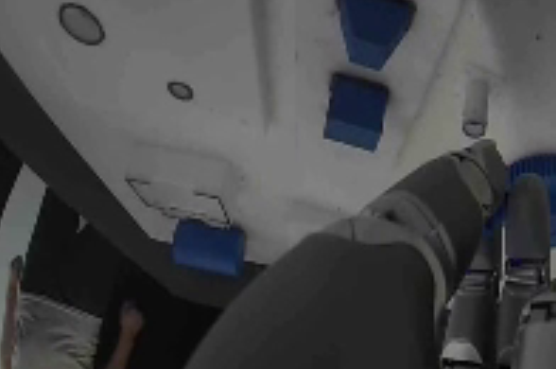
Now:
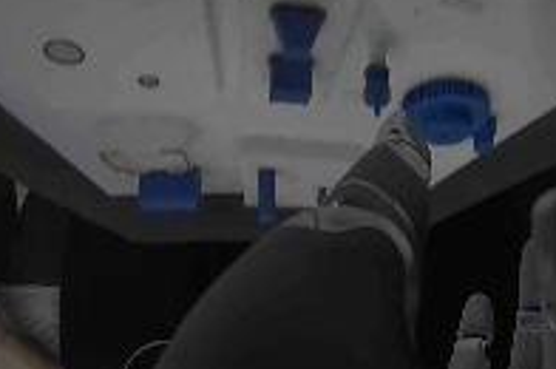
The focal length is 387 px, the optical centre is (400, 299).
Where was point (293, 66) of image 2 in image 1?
[360, 87]
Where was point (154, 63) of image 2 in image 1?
[187, 64]
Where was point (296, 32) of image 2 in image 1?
[369, 32]
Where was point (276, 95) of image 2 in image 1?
[334, 128]
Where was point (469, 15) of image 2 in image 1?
out of view
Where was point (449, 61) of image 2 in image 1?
out of view
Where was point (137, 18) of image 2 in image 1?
out of view
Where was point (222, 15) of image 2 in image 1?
[274, 5]
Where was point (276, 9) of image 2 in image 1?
out of view
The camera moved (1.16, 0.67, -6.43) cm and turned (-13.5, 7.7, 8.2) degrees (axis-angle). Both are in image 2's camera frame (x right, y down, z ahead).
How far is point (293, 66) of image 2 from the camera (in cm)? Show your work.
Same point in image 1: (360, 87)
Lens distortion: too large to triangulate
Estimated depth ≈ 18.0 cm
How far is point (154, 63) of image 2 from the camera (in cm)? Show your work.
Same point in image 1: (187, 64)
Lens distortion: too large to triangulate
Estimated depth ≈ 16.6 cm
